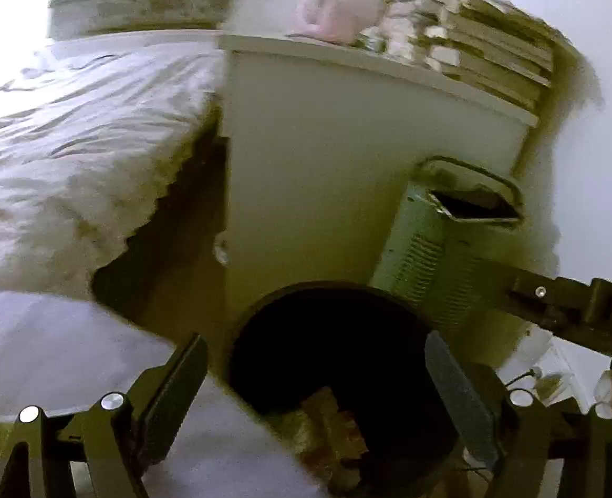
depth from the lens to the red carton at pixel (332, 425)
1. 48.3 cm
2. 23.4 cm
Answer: 1
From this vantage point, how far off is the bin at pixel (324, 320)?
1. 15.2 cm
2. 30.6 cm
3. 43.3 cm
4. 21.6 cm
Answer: 3
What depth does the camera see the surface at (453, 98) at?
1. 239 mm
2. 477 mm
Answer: 2
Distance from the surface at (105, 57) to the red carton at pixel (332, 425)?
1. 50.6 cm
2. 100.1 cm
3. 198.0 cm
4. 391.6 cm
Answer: 3
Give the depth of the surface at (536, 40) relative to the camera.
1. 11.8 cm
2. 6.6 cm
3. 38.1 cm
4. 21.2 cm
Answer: 3
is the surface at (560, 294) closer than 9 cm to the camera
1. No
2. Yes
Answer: 1
